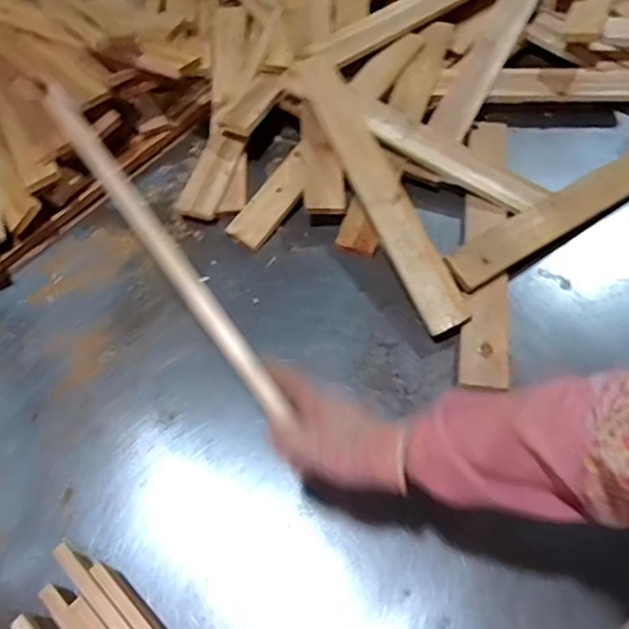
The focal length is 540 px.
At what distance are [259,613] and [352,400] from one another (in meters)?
0.261

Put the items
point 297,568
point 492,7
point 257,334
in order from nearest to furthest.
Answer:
point 297,568 → point 257,334 → point 492,7

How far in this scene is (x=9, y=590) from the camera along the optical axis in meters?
0.582

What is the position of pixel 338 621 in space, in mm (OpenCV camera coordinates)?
(25, 323, 567)

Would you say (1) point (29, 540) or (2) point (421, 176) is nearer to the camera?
(1) point (29, 540)

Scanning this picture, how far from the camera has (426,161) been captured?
2.721 feet

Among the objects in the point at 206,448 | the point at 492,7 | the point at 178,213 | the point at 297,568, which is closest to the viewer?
the point at 297,568

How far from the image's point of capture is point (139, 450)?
67.9 centimetres

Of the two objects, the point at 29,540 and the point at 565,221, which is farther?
the point at 565,221

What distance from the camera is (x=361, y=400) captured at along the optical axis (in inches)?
27.20

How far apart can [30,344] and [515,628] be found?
2.261 ft

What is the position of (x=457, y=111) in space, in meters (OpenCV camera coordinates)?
(0.243, -0.345, 0.917)

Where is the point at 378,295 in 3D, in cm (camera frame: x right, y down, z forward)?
(9.2, -2.8, 77.5)

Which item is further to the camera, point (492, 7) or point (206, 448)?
point (492, 7)

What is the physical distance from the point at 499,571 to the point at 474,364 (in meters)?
0.240

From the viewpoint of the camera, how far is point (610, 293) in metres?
0.738

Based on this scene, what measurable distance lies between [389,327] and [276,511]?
0.283 m

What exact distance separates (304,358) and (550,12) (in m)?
0.797

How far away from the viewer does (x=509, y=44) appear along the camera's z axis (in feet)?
3.195

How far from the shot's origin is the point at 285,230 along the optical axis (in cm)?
83.5

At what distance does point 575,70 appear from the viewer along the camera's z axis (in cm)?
92.5

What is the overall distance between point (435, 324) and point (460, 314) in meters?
0.038

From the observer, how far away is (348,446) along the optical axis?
1.550 ft
